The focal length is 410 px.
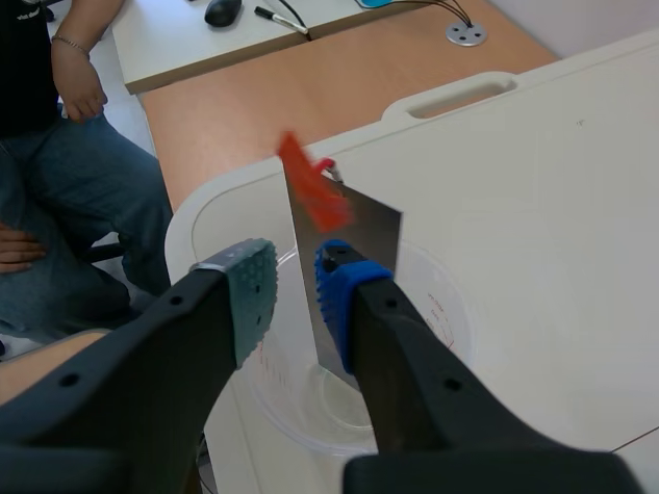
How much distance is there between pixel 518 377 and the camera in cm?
23.0

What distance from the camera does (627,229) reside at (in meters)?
0.272

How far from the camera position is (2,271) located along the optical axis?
723 millimetres

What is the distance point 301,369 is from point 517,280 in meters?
0.149

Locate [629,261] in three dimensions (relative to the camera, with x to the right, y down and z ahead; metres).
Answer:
(0.196, 0.010, 0.260)

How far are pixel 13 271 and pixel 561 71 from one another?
2.934 feet

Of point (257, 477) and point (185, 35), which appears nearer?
point (257, 477)

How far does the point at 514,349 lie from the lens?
23.7cm

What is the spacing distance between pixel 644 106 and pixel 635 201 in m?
0.103

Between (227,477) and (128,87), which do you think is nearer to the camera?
(227,477)

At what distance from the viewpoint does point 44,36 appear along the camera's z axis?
0.787 metres

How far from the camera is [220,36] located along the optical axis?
2.536ft

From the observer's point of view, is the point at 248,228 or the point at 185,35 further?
the point at 185,35

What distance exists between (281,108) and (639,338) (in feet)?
1.949

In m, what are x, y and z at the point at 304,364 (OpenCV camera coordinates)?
(-0.015, 0.071, 0.247)

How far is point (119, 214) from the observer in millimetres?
899

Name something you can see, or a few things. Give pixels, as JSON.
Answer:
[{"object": "metal plate", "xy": [365, 232]}, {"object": "orange handle", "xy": [313, 189]}, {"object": "clear beaker", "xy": [442, 311]}]

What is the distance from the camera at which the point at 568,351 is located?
23.5cm
